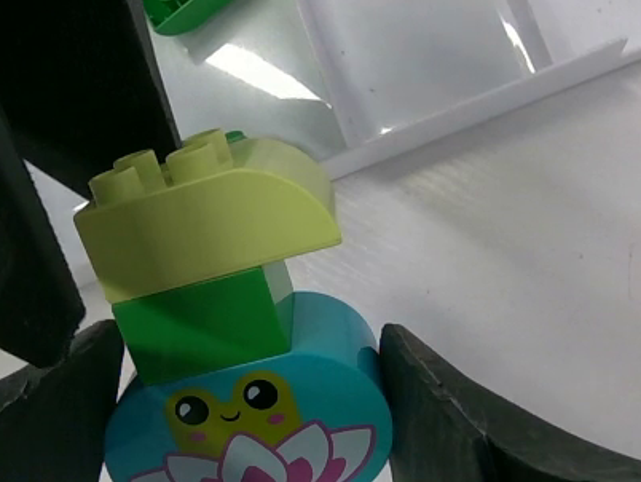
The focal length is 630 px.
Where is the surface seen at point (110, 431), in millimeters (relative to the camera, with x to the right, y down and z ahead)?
(-44, 40, 127)

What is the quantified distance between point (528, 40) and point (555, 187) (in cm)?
6.1

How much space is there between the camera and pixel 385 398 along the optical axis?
12.8cm

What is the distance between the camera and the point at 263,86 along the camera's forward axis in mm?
292

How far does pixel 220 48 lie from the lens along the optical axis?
0.978 ft

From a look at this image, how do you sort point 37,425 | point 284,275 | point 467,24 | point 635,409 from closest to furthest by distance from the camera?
point 37,425
point 284,275
point 635,409
point 467,24

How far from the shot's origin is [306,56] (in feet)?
0.94

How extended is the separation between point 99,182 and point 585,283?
0.21m

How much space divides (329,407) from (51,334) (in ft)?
0.19

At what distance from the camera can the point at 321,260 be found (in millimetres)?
284

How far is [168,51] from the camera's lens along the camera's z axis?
30.5 centimetres

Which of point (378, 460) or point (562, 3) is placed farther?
point (562, 3)

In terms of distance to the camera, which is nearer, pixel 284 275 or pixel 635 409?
pixel 284 275

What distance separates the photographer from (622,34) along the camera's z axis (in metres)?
0.26

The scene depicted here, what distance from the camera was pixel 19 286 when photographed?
0.09 m

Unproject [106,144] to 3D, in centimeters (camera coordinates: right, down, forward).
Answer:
(-5.0, -2.2, 14.2)

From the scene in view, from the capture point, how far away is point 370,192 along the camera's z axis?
0.28 metres

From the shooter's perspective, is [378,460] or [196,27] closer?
[378,460]

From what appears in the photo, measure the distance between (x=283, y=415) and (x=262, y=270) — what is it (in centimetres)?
3.2

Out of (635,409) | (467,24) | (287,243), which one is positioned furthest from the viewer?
(467,24)

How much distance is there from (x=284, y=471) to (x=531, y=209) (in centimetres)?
17.3

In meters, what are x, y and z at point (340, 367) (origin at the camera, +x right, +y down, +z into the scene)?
(0.004, 0.025, 0.124)

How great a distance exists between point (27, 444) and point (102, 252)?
0.04 m
